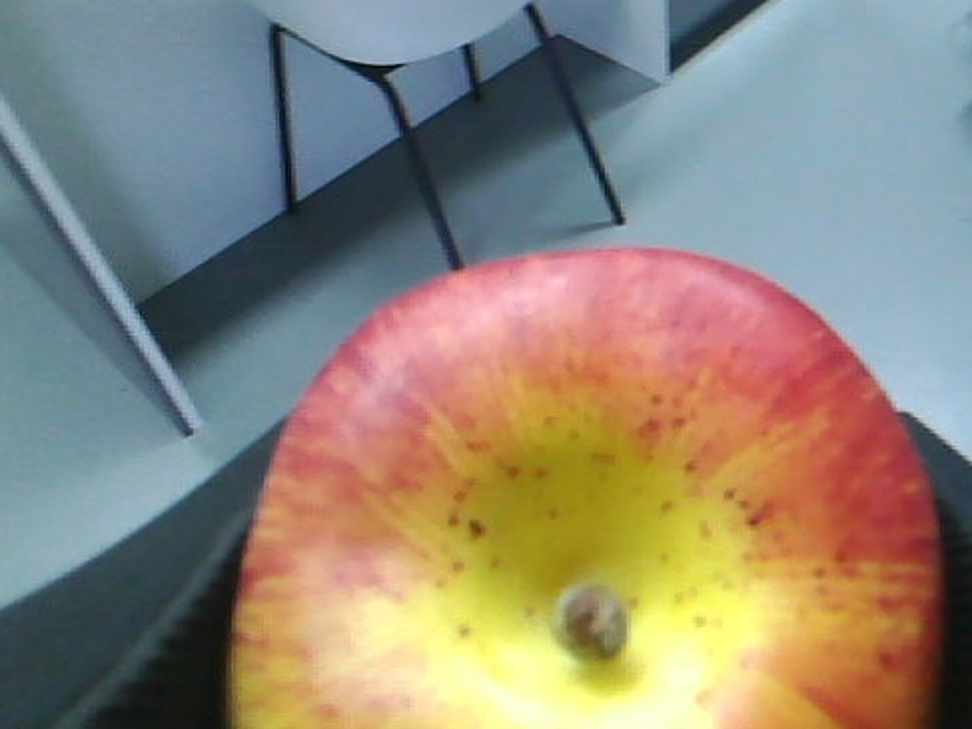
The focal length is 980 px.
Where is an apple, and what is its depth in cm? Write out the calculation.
Pixel: (591, 494)
Opposite edges: (262, 495), (931, 495)
Apparent size = 931 - 262 = 669 px
Physical size ≈ 6.0 cm
Distance = focal length × physical size / apparent size = 980 × 6.0 / 669 = 8.8 cm
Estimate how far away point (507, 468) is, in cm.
8.9
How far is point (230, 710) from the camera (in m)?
0.08
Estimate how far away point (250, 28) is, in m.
1.61
